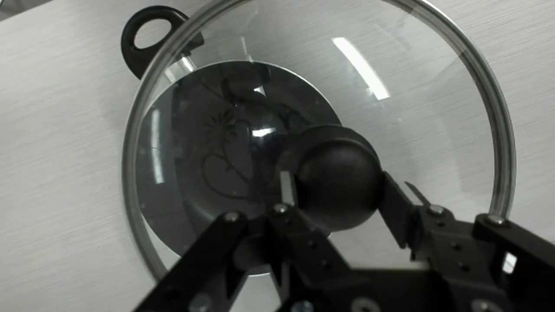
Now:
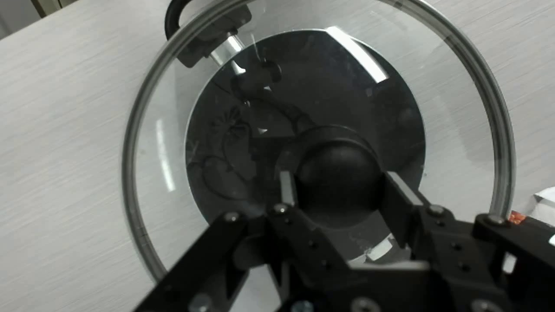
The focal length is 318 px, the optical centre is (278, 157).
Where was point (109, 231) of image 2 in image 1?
[72, 211]
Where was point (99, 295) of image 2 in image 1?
[60, 266]
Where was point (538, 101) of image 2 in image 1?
[486, 144]
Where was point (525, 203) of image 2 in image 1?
hidden
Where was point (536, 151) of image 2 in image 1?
[477, 190]
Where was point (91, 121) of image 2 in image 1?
[63, 111]
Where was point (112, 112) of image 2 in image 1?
[82, 105]
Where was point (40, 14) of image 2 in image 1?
[24, 7]
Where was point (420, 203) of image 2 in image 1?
on the gripper
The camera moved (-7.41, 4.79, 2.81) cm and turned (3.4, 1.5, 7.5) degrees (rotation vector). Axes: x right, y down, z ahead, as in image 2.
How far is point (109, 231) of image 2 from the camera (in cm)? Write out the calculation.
Match in image 1: (72, 211)
Lens distortion: small
Without the rotation = (72, 211) rotated by (-3.4, -1.5, -7.5) degrees = (67, 260)
Parallax in x = 67 - 109 = -42 px
Pixels from centre = 67 - 278 = -211 px
Depth = (focal length * move right - pixels from centre * move ahead) / parallax = (318 * (-7.41) - (-211) * 2.81) / (-42) = (-2356.38 - (-592.91)) / (-42) = -1763.47 / (-42) = 42.0 cm
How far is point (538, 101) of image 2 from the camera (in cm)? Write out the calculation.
Match in image 1: (486, 144)
Lens distortion: small
Without the rotation = (486, 144) rotated by (-3.4, -1.5, -7.5) degrees = (472, 137)
Parallax in x = 472 - 538 = -66 px
Pixels from centre = 472 - 278 = 194 px
Depth = (focal length * move right - pixels from centre * move ahead) / parallax = (318 * (-7.41) - 194 * 2.81) / (-66) = (-2356.38 - 545.14) / (-66) = -2901.52 / (-66) = 44.0 cm
